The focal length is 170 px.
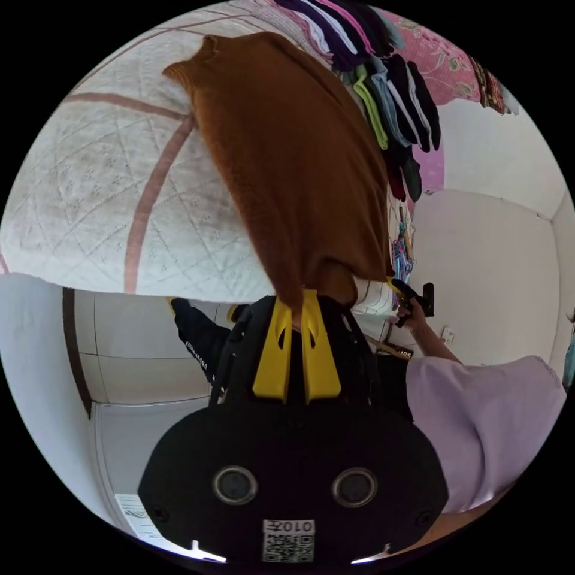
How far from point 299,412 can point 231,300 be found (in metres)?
0.206

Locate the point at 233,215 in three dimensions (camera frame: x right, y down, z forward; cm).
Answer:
(-6.0, -8.2, 15.9)

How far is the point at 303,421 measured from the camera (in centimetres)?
4.6

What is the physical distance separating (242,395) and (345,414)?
4.0cm

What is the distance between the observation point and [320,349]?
7.9cm

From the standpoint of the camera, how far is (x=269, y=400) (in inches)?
2.37

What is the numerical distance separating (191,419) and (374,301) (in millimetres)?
845

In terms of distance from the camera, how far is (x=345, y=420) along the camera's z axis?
46 millimetres

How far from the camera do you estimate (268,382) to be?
65 millimetres

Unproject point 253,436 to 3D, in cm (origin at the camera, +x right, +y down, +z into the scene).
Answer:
(-1.2, 4.5, 4.2)

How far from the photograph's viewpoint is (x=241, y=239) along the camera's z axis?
178mm

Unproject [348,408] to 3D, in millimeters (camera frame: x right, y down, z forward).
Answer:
(20, 41, 50)

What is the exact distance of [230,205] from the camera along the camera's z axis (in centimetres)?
15.4

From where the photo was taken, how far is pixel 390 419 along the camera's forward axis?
44 mm

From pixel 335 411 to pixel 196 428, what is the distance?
4.9cm

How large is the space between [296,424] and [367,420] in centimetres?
2.5

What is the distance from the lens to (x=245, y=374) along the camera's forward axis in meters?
0.067
